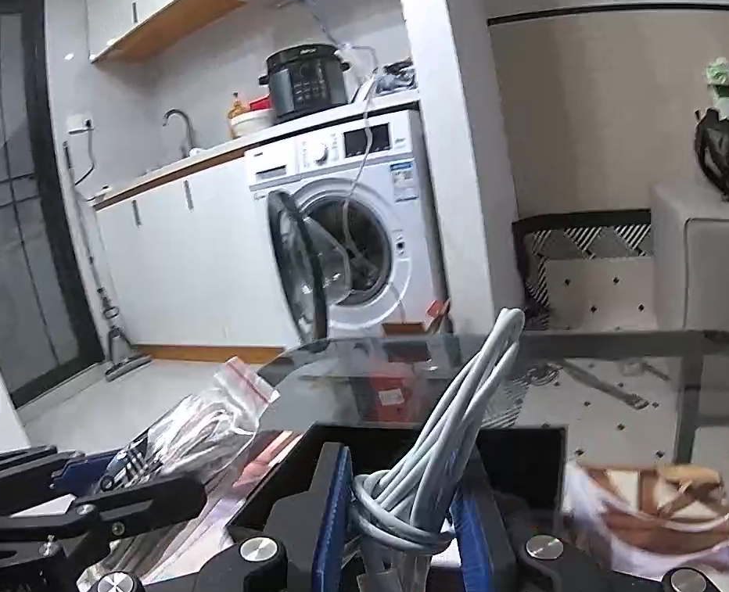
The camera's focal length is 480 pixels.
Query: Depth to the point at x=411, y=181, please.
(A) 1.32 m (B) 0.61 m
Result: (A)
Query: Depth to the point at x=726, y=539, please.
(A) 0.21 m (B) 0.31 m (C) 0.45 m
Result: (A)
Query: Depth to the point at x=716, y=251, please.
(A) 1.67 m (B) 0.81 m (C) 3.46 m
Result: (B)
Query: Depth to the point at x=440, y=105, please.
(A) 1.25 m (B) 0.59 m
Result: (A)
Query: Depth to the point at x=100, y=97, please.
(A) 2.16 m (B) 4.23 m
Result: (A)
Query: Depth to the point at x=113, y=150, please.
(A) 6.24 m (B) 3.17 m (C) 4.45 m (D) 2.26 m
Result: (D)
